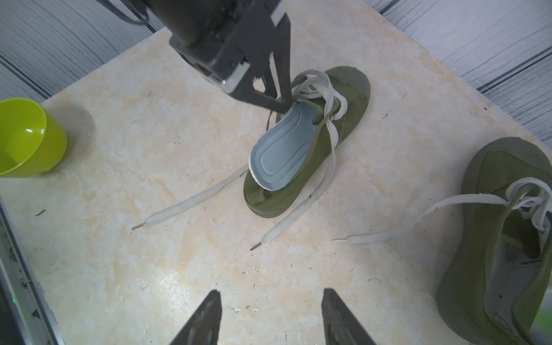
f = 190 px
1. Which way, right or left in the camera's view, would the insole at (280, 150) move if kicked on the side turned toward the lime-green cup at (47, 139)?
right
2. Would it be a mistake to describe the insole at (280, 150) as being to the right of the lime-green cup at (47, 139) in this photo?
no
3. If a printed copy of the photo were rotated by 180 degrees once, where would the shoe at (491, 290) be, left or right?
left
